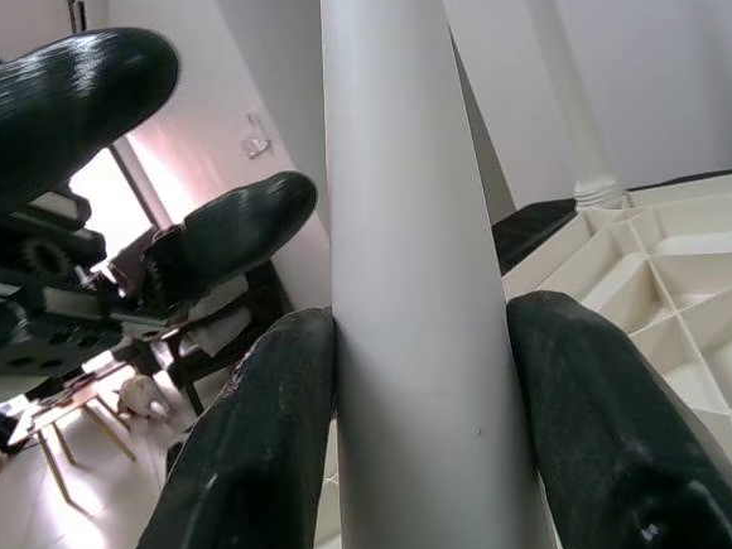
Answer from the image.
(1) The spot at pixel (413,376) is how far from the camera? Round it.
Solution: 8 cm.
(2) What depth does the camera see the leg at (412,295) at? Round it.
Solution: 8 cm.
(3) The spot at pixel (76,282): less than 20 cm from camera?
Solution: Yes.
